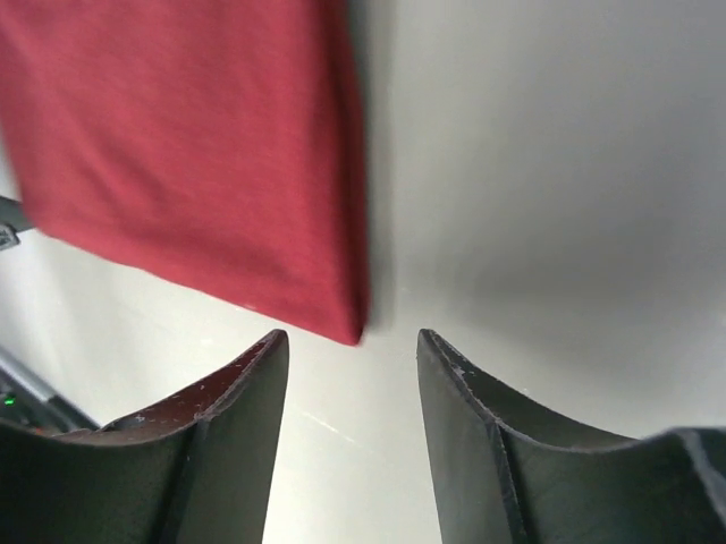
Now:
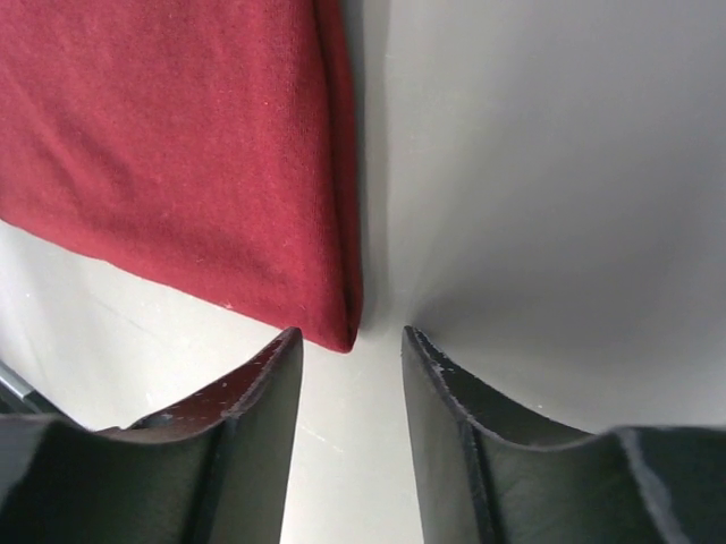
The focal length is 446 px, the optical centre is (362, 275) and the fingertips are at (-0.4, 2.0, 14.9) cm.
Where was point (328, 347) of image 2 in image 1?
[339, 341]
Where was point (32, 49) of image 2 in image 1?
[83, 83]
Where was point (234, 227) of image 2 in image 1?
[257, 236]
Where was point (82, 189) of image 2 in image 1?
[120, 204]
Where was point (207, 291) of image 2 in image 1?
[230, 294]
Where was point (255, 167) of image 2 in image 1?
[277, 184]
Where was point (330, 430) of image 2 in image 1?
[342, 421]
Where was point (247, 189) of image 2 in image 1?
[270, 203]
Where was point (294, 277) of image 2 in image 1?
[310, 279]
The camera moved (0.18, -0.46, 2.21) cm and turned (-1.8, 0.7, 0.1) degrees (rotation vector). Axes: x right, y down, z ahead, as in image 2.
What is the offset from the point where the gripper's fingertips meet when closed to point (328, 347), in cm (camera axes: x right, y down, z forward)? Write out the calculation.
Same point in image 1: (339, 341)
Lens distortion: small
Corrected for the turn = (339, 341) rotated by (1.8, -0.7, -0.1) degrees = (334, 327)
Parallax in y = 327 - 347 = -20 px
Pixels from centre = 327 - 275 = 52 px
Depth = (focal length * move down - pixels from centre * move ahead) / parallax = (446 * (-0.46) - 52 * 2.21) / (-20) = (-205.16 - 114.92) / (-20) = -320.08 / (-20) = 16.0 cm
Right of the camera = (x - centre x) * depth / focal length = (328 - 362) * 16.0 / 446 = -1.2 cm
Down from the camera = (y - centre y) * depth / focal length = (347 - 275) * 16.0 / 446 = 2.6 cm
Offset = (right, down, depth) - fingertips = (-1.2, 2.6, 16.0) - (-0.4, 2.0, 14.9) = (-0.8, 0.6, 1.1) cm
Would closing now pinch that exact spot? maybe
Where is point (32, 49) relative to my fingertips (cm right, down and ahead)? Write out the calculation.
Same point in image 1: (83, 83)
Lens distortion: small
Corrected for the turn = (83, 83) rotated by (1.8, -0.7, -0.1) degrees = (71, 65)
Parallax in x = 71 - 32 = 39 px
Pixels from centre = 71 - 362 = -291 px
Depth = (focal length * move right - pixels from centre * move ahead) / parallax = (446 * 0.18 - (-291) * 2.21) / 39 = (80.28 - (-643.11)) / 39 = 723.39 / 39 = 18.5 cm
Right of the camera: about -13.9 cm
Down from the camera: about -9.5 cm
Offset = (right, down, depth) - fingertips = (-13.9, -9.5, 18.5) - (-0.4, 2.0, 14.9) = (-13.5, -11.5, 3.6) cm
Would closing now pinch that exact spot? no
